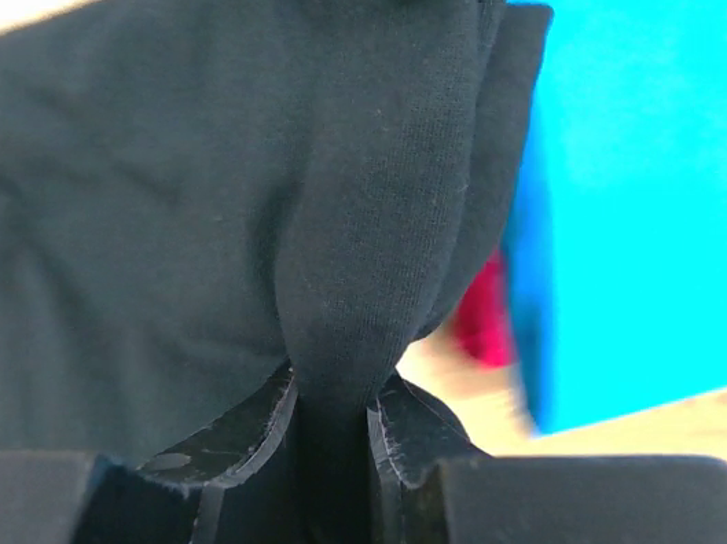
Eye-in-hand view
how far is pixel (647, 364) from pixel (177, 337) in real life
(in inches) Number only.
=> 7.6
Does pixel (689, 308) fall at a range of less than 7 inches from the camera? True or false?
=> False
distance pixel (689, 308) and pixel (36, 25)
(in inches) Number only.
=> 11.7
How far is pixel (36, 25) from me, looking through this camera? (in inches) Number only.
=> 8.8
What's the depth of pixel (177, 337) in this frame? (in inches) Number only.
=> 8.4
What's the as-the-crow-flies distance from pixel (68, 87) to pixel (166, 6)? (in inches) Number only.
=> 2.1
What's the camera's distance to pixel (601, 171)? (in inches) Number only.
=> 8.6
How far is pixel (166, 6) from where the picture was taken? (in inches) Number only.
=> 8.0
